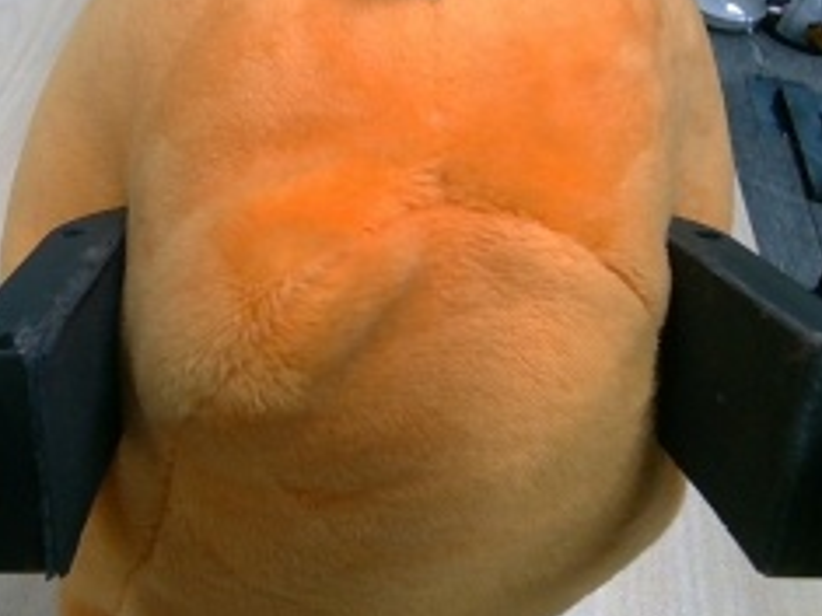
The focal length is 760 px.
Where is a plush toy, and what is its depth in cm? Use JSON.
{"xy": [400, 155], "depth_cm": 6.7}
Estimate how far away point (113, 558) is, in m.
0.079
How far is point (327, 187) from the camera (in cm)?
6.7
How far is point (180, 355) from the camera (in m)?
0.068
